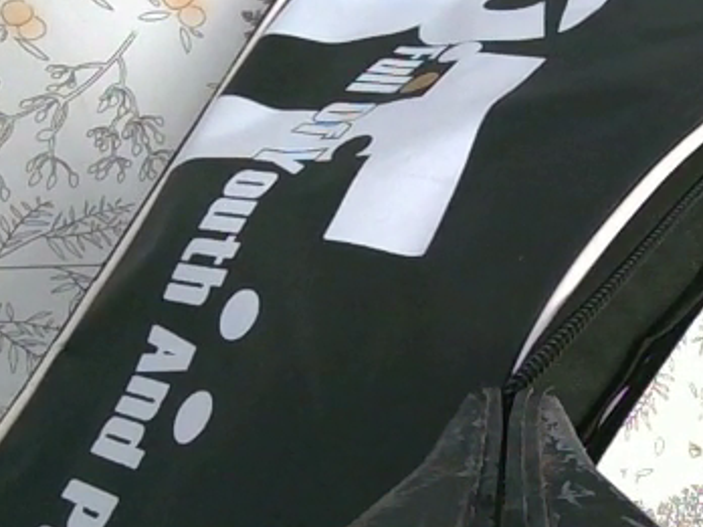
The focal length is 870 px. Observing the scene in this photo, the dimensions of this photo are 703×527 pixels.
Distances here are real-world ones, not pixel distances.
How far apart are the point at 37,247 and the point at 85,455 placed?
0.545 ft

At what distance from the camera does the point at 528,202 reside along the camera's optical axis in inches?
6.78

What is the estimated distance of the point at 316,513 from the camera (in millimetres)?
158

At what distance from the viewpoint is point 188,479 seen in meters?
0.177

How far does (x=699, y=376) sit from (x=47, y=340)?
25.1 cm

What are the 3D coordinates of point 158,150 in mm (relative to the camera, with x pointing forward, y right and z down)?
(349, -70, -42)

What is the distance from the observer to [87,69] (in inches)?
13.91

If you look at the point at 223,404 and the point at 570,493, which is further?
the point at 223,404

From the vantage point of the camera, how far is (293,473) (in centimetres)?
16.5

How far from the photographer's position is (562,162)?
0.578ft

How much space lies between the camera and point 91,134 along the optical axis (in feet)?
1.147

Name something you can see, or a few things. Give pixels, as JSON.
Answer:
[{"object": "bag", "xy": [477, 73]}]

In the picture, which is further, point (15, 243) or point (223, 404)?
point (15, 243)

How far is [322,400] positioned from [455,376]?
0.092 ft

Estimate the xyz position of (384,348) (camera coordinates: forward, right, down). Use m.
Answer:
(0.168, 0.007, 0.016)

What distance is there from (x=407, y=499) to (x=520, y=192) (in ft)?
0.310

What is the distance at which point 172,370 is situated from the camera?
0.194m

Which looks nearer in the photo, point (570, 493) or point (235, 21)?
point (570, 493)
